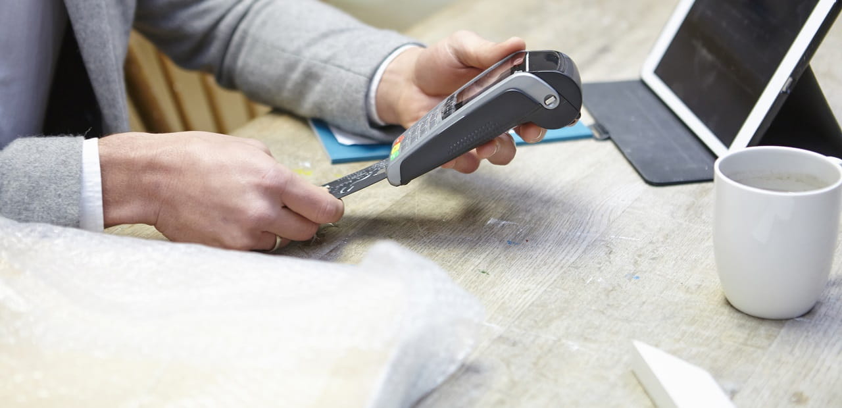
The camera sees pixel x=575, y=167 at a depth of 33.1 inches.
The actual distance between pixel x=41, y=204 and the blue notebook near x=383, y=149 is close to 11.6 inches.
From the camera's viewpoint, the closer of pixel x=41, y=204 and the blue notebook is pixel x=41, y=204.
Pixel x=760, y=21 sits 32.5 inches from the camera.
From the look of it, pixel x=681, y=22 is 36.9 inches from the camera.
